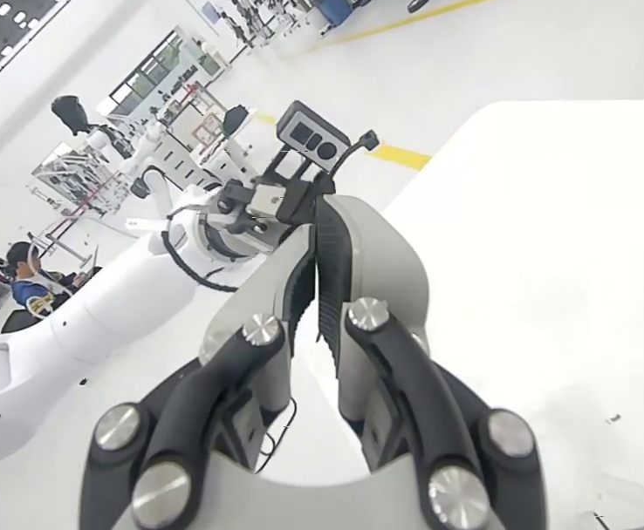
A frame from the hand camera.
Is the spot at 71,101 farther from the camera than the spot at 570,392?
yep

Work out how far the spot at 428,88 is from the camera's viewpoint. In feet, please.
8.0

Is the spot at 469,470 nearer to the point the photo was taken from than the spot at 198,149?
yep

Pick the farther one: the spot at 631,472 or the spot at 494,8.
spot at 494,8

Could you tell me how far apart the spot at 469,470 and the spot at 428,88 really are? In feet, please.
9.0

